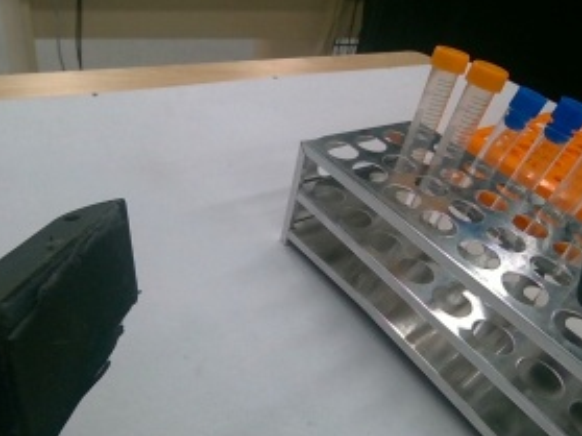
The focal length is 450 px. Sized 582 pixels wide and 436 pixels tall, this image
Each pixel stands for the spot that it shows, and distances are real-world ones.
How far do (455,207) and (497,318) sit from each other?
5.7 cm

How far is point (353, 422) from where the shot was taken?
0.197 m

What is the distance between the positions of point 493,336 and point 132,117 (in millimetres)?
327

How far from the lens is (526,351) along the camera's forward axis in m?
0.180

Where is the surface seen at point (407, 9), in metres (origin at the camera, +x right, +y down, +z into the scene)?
(0.392, -0.699, 1.482)

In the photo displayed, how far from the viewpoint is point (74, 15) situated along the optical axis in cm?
140.5

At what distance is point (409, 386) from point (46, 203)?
0.234 meters

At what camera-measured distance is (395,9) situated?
4.878 ft

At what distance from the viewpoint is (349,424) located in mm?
196

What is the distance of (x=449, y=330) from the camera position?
0.632 feet

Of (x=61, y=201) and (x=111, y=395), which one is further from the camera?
(x=61, y=201)

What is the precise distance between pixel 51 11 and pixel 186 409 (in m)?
1.534

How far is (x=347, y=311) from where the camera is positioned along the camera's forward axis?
0.248 metres

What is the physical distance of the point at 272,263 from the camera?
0.890ft

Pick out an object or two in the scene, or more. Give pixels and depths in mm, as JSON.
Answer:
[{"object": "silver metal tube rack", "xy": [449, 270], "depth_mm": 188}]

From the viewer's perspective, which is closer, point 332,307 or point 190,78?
point 332,307

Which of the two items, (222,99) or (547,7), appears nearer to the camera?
(222,99)

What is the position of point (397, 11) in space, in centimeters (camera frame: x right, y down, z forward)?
(35.8, -69.4, 148.8)
